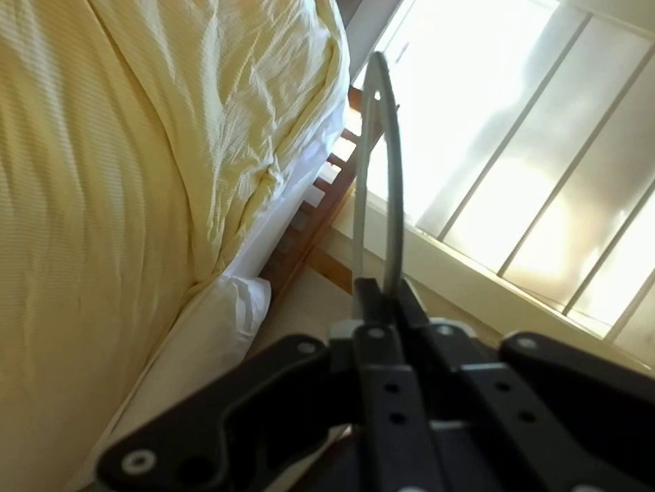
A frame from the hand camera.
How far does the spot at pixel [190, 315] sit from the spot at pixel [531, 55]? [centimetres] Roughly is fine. 155 cm
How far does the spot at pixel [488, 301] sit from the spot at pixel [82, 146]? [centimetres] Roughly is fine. 150 cm
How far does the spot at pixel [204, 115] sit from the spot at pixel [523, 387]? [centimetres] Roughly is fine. 98 cm
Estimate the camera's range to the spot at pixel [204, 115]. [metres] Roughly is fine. 0.99 m
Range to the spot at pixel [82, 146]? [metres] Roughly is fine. 0.81 m
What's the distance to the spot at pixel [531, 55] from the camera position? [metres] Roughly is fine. 1.92 m
